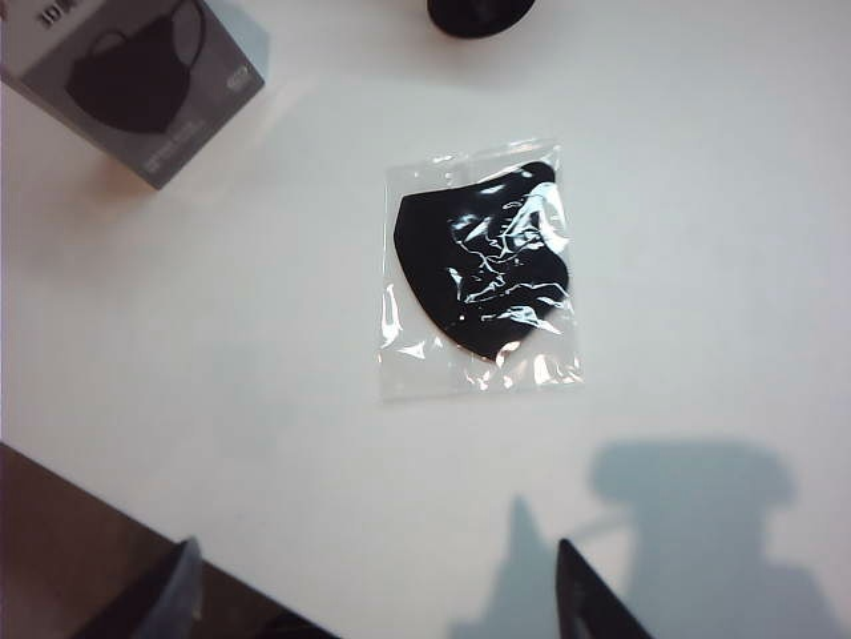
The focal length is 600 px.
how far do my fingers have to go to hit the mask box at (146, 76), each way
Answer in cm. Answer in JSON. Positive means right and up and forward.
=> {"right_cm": -18.7, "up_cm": 0.8, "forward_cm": 35.7}
